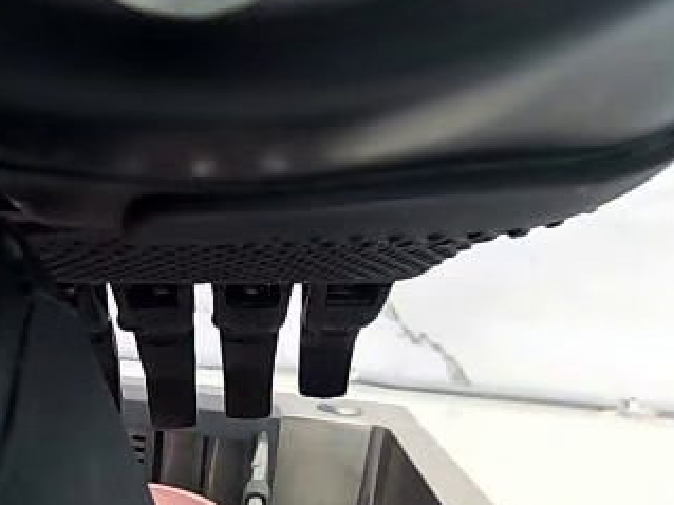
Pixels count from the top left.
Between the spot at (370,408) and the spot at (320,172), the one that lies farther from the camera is the spot at (370,408).
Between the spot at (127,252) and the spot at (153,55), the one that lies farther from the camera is the spot at (127,252).
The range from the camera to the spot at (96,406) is 7cm.
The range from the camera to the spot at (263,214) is 7cm.
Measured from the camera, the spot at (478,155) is 7cm away.
